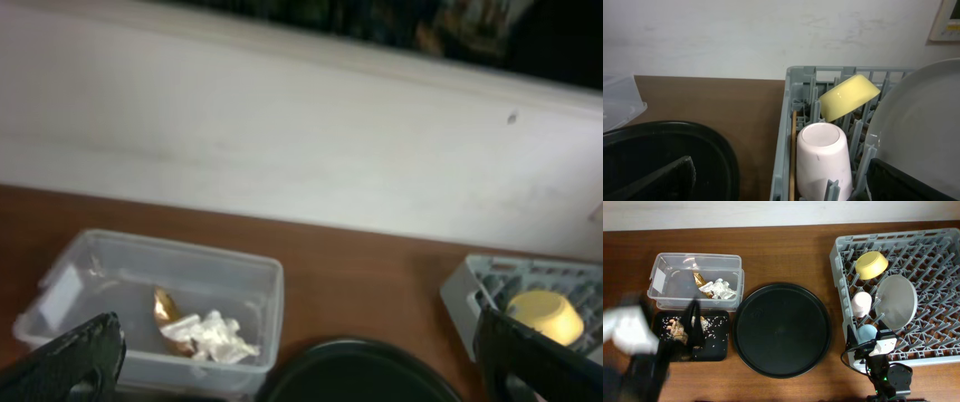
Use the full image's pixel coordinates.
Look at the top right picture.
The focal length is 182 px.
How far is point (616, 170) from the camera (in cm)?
30.5
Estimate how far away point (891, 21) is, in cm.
50.6
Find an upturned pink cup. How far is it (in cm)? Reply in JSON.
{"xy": [822, 156], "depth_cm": 19.9}
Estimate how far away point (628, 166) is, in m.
0.311
